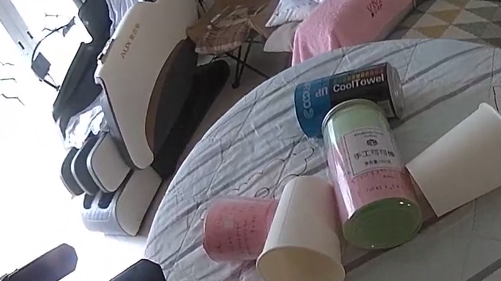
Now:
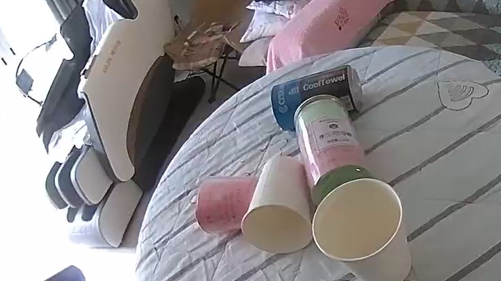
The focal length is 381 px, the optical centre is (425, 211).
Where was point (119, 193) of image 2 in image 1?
[137, 181]
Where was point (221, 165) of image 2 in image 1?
[236, 175]
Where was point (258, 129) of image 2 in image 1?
[279, 133]
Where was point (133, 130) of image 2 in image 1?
[153, 115]
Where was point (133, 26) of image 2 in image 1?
[153, 9]
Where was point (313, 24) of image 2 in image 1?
[344, 10]
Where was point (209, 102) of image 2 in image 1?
[233, 87]
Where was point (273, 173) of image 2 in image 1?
[295, 199]
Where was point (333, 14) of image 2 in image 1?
out of view
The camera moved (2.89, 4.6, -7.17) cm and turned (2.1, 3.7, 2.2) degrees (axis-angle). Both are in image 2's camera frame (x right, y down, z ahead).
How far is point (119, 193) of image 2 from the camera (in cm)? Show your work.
In image 1: (137, 181)
Lens distortion: too large to triangulate
Depth by eye ≈ 140.3 cm
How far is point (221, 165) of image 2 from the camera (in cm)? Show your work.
In image 1: (236, 175)
Lens distortion: too large to triangulate
Depth by eye ≈ 48.4 cm
